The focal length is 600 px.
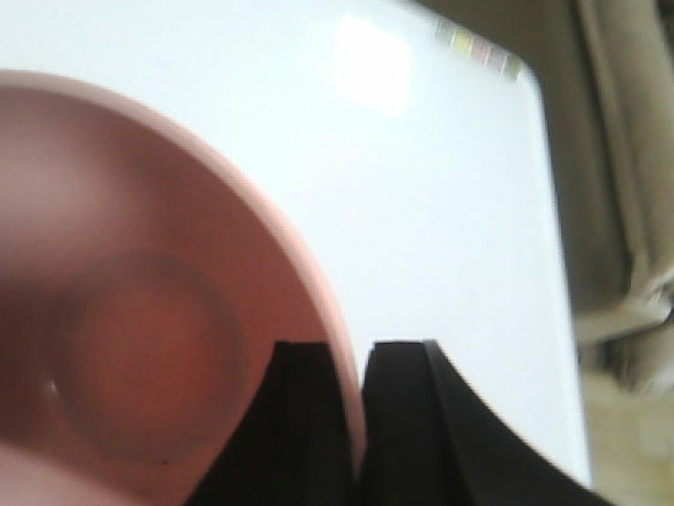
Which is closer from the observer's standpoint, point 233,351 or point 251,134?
point 233,351

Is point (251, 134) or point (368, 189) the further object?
point (368, 189)

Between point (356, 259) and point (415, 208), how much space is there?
0.095 metres

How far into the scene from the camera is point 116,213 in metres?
0.156

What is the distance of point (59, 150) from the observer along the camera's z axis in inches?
5.44

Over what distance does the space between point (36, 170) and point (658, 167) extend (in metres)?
1.025

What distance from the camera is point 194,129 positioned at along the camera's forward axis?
46.6 centimetres

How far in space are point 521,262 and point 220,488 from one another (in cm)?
59.7

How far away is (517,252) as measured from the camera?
0.639 metres

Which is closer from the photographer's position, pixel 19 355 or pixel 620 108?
pixel 19 355

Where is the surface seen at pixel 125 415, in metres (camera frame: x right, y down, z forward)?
(-0.059, 0.045, 0.173)

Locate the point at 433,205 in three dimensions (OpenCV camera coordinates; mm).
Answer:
(95, -46, 591)

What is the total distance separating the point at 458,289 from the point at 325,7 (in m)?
0.304

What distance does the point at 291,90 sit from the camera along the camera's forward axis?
0.533m

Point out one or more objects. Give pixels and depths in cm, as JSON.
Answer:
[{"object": "blurred pink bowl", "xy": [117, 337], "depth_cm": 17.2}, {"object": "white tabletop", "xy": [422, 189], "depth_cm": 58.9}]

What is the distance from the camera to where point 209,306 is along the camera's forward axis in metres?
0.170

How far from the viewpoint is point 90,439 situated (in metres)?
0.174

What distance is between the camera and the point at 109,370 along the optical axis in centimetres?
17.3
